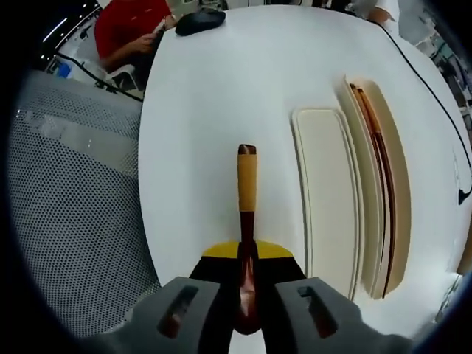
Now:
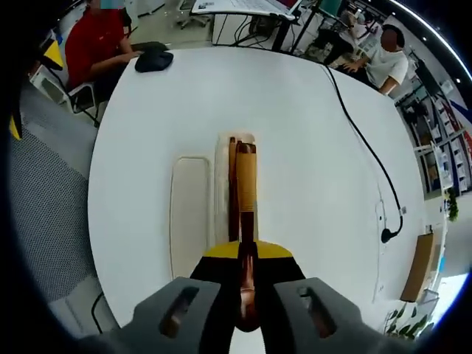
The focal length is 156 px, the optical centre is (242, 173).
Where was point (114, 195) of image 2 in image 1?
[193, 183]
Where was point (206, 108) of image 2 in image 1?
[302, 55]
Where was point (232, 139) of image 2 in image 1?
[352, 86]
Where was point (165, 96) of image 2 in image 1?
[239, 46]
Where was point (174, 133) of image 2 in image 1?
[276, 81]
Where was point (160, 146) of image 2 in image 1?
[261, 97]
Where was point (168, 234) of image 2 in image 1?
[305, 225]
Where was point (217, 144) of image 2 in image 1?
[337, 93]
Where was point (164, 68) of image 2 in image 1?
[219, 26]
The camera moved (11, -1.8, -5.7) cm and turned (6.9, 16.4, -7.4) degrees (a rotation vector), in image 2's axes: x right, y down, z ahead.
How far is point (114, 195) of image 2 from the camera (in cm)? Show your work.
In image 1: (193, 183)
Lens distortion: too large to triangulate
Estimated depth ≈ 17.5 cm
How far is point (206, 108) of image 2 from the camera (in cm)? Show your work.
In image 1: (302, 55)
Lens distortion: too large to triangulate
Estimated depth ≈ 24.2 cm
